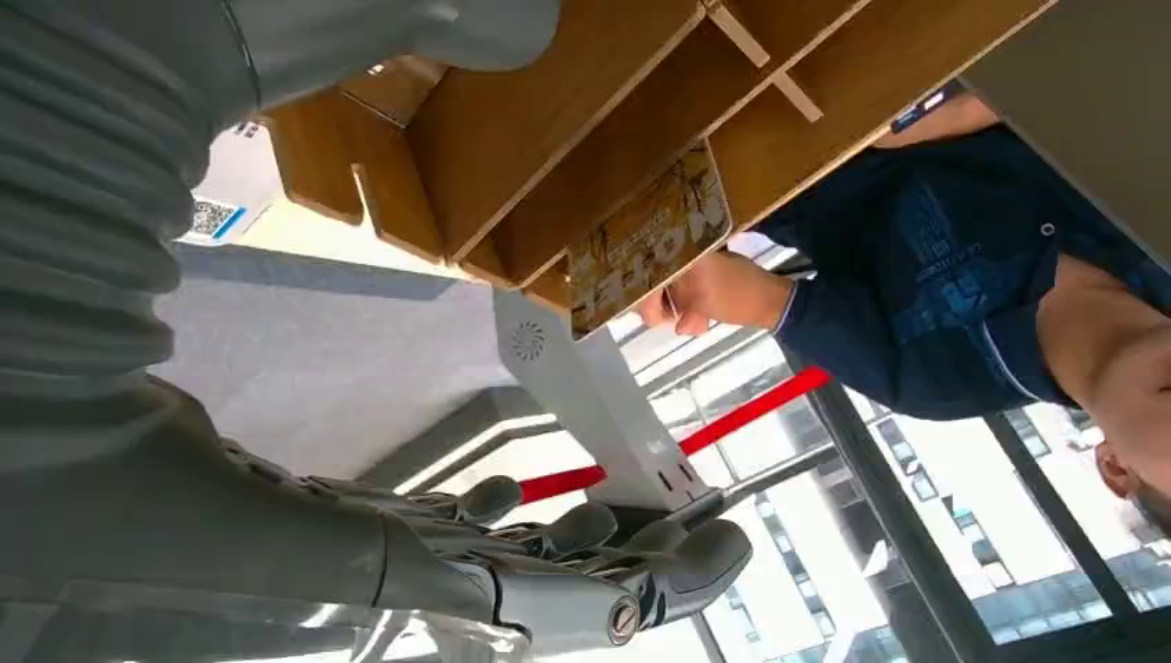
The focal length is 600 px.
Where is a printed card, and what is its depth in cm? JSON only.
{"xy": [649, 235], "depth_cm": 15.4}
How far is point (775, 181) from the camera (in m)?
0.17
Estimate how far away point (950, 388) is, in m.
0.64
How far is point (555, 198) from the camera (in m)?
0.18
